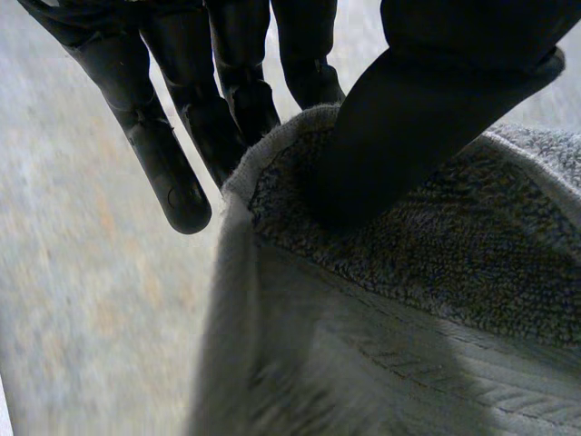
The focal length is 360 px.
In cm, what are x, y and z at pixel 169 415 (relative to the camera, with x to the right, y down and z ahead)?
(-21.3, 34.0, 61.7)

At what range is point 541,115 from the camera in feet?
2.911

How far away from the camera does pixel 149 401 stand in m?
0.617

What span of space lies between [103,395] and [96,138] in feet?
1.570

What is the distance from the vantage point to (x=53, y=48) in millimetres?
727

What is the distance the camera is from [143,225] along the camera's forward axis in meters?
0.682

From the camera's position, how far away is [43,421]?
0.588 metres

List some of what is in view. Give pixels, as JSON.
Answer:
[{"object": "towel", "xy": [436, 273]}]

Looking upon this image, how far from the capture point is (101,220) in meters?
0.672

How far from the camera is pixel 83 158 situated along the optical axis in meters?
0.692

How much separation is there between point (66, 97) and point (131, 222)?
0.291 m

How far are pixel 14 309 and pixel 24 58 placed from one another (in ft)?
1.627

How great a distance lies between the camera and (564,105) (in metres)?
0.896

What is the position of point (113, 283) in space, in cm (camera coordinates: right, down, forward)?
(-32.8, 11.6, 65.1)

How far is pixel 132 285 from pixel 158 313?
0.072m
